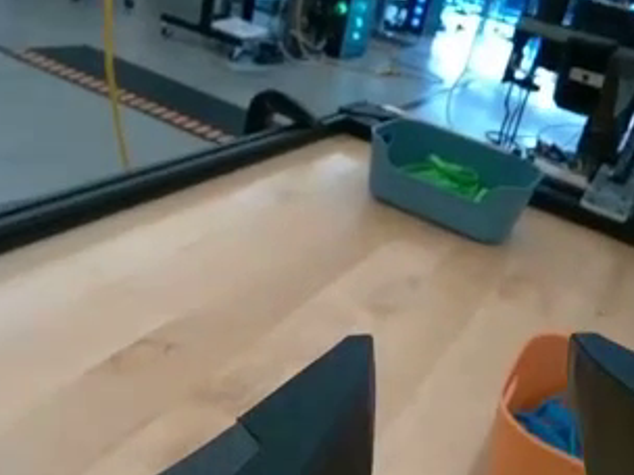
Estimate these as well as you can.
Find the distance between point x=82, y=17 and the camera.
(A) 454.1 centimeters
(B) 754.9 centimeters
A
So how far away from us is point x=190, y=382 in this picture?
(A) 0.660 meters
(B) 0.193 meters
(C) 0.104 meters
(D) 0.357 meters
D
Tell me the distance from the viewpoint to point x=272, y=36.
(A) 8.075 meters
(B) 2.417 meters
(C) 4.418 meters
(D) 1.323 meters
C
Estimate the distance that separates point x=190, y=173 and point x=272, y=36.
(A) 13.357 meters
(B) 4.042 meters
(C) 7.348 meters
B
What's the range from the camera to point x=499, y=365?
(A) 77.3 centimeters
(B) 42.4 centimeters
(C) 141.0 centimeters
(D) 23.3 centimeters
B
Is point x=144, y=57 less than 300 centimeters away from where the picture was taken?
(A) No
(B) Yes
A
